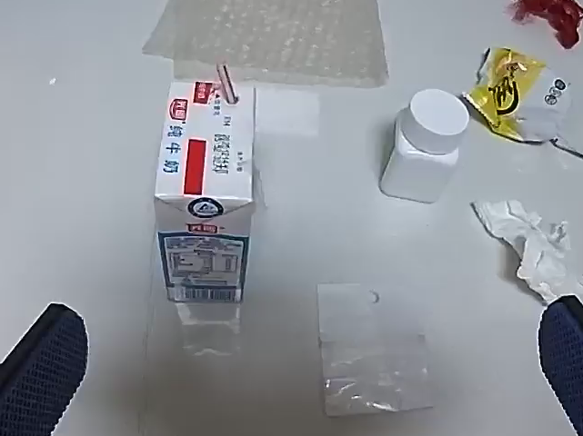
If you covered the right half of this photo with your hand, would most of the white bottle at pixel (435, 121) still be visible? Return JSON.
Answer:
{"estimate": "no"}
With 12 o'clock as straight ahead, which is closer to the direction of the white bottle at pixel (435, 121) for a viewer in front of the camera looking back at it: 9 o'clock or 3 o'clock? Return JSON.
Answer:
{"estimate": "9 o'clock"}
